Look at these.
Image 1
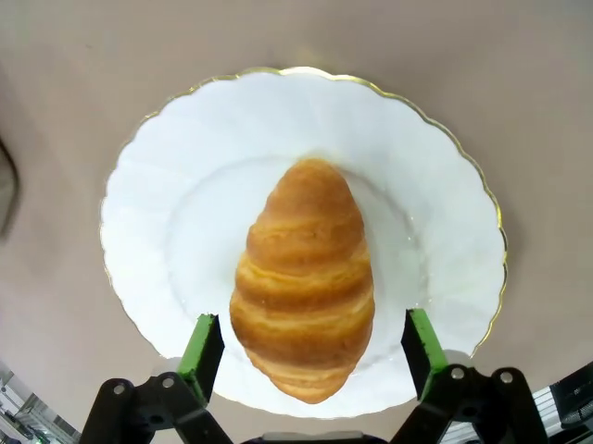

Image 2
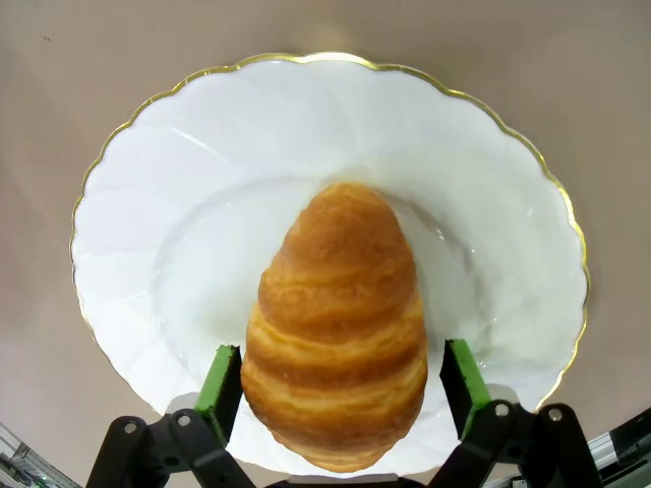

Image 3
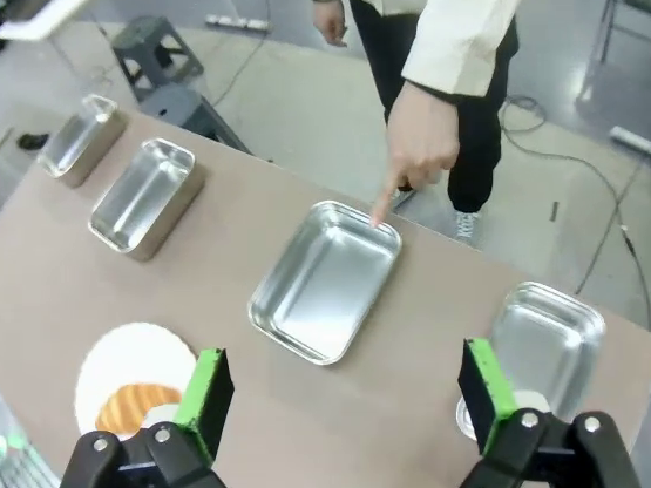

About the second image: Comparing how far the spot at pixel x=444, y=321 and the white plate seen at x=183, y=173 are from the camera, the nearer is the white plate seen at x=183, y=173.
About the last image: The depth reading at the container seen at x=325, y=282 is fifty-four centimetres.
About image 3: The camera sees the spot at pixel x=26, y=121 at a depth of two hundred forty-one centimetres.
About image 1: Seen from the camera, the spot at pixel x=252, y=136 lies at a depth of thirteen centimetres.
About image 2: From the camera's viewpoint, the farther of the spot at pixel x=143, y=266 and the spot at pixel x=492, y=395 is the spot at pixel x=143, y=266.
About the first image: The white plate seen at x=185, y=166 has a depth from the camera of fifteen centimetres.
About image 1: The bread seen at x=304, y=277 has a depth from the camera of thirteen centimetres.
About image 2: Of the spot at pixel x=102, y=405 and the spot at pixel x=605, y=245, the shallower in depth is the spot at pixel x=605, y=245.
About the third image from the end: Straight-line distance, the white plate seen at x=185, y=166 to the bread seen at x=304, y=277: seven centimetres.
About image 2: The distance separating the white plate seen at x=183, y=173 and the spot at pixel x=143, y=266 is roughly five centimetres.
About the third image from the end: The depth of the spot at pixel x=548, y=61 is ten centimetres.
